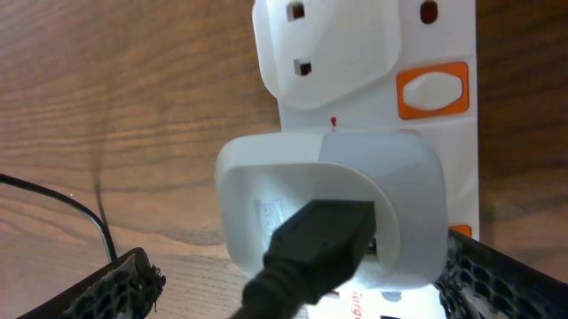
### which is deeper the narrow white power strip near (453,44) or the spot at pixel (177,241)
the spot at pixel (177,241)

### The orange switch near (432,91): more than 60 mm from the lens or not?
yes

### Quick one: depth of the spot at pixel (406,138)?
about 73 mm

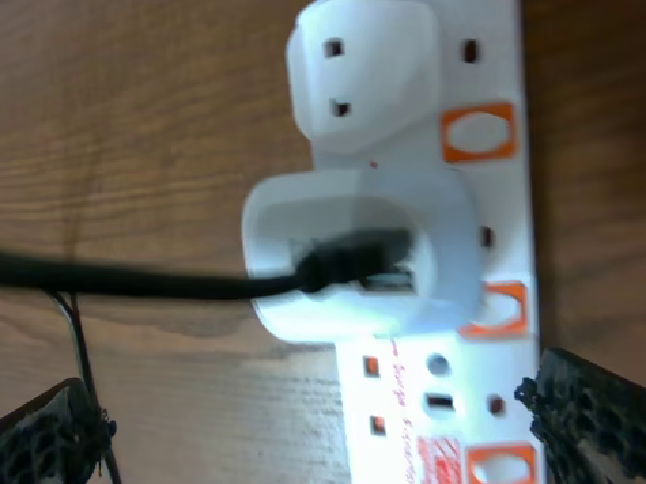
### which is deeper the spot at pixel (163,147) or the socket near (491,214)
the spot at pixel (163,147)

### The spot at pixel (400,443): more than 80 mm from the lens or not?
yes

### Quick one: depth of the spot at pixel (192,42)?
about 190 mm

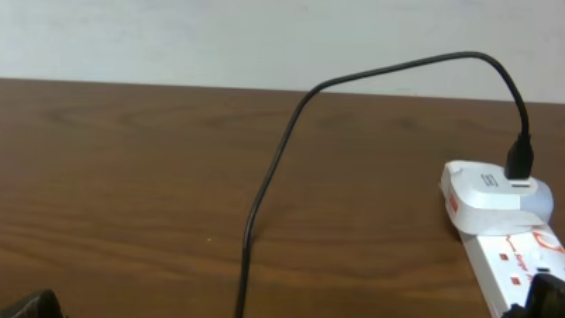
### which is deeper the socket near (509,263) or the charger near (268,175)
the charger

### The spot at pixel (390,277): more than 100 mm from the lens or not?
yes

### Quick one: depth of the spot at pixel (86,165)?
about 456 mm

